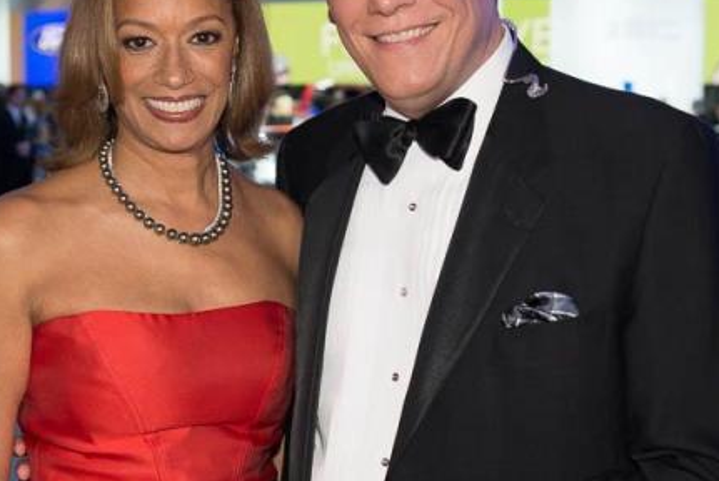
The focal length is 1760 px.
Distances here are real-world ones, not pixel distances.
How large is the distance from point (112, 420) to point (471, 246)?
0.61m

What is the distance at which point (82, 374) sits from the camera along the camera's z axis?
7.17 ft

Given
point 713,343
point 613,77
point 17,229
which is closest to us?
point 713,343

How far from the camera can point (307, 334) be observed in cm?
198

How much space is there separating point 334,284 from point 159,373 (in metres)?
0.32

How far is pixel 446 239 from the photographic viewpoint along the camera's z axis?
1900mm

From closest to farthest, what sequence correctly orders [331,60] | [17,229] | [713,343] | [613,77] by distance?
1. [713,343]
2. [17,229]
3. [613,77]
4. [331,60]

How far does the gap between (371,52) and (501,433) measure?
44cm

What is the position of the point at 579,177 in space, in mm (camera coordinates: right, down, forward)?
(225, -64, 1810)

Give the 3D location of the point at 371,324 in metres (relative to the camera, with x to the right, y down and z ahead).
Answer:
(0.01, 0.09, 1.92)

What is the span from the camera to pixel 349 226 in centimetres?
203

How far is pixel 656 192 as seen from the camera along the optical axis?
176 centimetres

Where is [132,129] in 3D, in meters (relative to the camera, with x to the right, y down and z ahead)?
(-0.30, -0.15, 2.32)

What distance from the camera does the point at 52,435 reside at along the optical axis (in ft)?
7.30

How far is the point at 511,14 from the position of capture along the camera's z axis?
41.9m

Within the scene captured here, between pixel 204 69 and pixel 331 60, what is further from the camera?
pixel 331 60

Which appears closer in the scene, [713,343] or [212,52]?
[713,343]

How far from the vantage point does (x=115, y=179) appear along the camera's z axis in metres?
2.33

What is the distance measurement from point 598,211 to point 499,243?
0.10 metres

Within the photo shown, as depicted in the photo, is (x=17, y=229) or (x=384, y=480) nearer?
(x=384, y=480)

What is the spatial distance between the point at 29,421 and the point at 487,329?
28.9 inches

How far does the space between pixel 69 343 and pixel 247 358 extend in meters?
0.23

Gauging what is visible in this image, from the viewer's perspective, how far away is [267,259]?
93.2 inches
